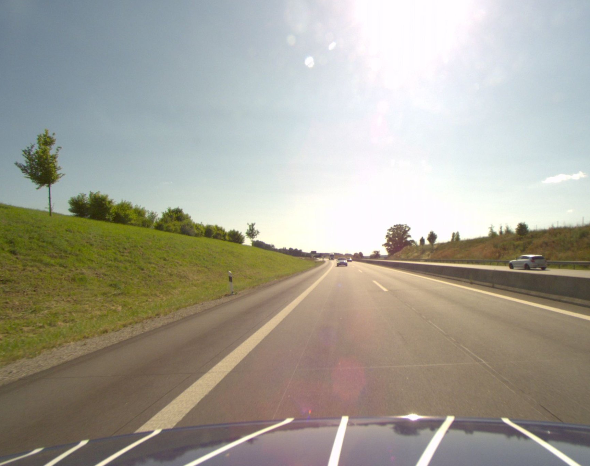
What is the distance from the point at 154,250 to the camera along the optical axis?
884 inches

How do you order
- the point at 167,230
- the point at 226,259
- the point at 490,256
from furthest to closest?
the point at 490,256 → the point at 167,230 → the point at 226,259

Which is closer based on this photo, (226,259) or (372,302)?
(372,302)

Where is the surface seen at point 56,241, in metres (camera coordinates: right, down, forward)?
(-10.17, 0.48, 15.59)

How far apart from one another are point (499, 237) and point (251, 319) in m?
61.3

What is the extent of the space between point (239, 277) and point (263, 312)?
17.6m

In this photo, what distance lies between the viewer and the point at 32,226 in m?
16.5

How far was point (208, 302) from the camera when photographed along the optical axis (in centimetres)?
1345

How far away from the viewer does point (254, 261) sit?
39540 mm

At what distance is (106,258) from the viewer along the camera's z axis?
661 inches

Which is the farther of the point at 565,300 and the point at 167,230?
the point at 167,230

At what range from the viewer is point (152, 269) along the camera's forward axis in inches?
739

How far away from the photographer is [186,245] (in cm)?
2866

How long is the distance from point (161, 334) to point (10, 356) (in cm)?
245

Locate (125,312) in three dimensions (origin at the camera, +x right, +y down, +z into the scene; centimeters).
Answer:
(-605, 298, 1238)

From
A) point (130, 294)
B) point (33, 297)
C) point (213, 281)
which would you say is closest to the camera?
point (33, 297)

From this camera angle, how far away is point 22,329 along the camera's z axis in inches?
367

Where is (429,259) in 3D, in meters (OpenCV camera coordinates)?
(32.07, 6.08, 69.14)

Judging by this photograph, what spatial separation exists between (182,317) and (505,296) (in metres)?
11.1

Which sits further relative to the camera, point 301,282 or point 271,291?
point 301,282

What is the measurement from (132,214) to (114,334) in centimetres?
2568

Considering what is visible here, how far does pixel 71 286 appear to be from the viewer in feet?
42.6

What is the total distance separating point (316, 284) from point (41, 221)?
14.7m
